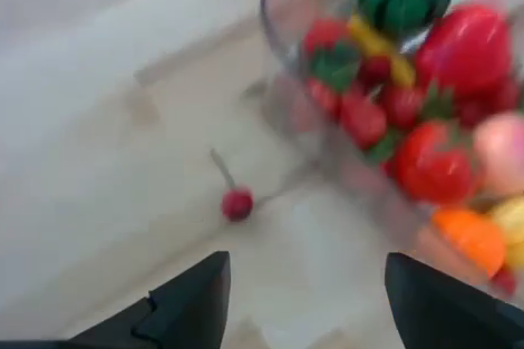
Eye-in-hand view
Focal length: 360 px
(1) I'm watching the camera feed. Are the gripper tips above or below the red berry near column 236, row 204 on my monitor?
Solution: The gripper tips appear below the red berry near column 236, row 204 in the picture.
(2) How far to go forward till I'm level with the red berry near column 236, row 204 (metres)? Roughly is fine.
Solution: 0.12 metres ahead.
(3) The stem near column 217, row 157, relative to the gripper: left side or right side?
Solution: I'm going with left.
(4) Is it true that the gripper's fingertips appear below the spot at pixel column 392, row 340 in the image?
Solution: No.
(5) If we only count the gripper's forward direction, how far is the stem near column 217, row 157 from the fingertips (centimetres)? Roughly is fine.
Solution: About 14 centimetres along the axis.
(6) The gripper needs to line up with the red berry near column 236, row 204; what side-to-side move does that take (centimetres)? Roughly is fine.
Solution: I'd say 4 centimetres to the left.
